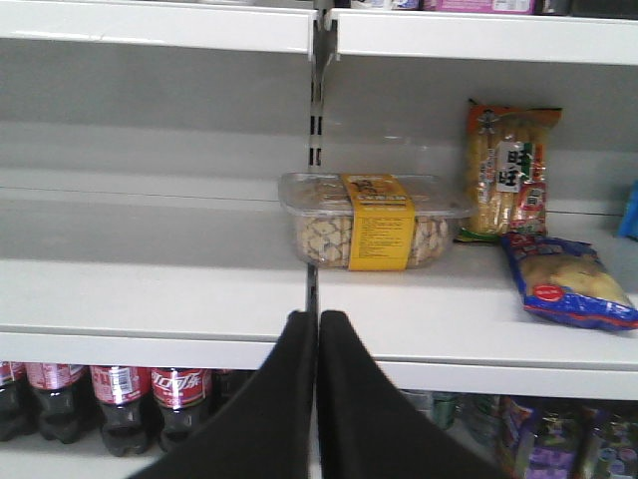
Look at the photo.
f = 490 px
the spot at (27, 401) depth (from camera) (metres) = 0.684
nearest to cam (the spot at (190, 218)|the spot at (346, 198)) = spot at (346, 198)
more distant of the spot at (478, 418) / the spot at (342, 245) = spot at (478, 418)
